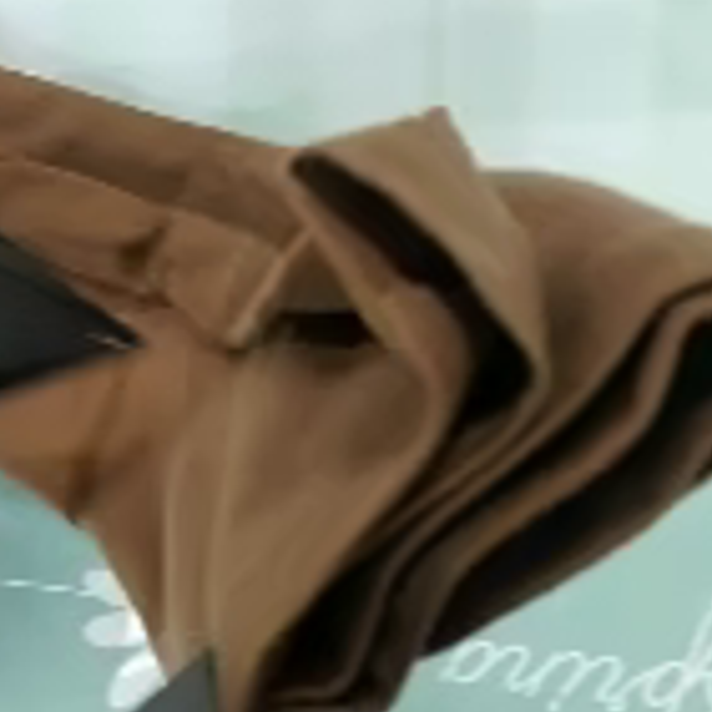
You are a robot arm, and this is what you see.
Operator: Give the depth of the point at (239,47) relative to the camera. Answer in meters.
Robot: 0.444 m
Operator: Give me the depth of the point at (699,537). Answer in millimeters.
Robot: 363 mm
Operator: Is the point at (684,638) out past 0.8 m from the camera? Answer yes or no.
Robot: No
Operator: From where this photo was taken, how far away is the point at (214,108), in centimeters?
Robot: 44.7 cm
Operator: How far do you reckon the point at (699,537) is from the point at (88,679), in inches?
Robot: 9.5 in
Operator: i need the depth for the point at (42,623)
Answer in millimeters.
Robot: 462 mm
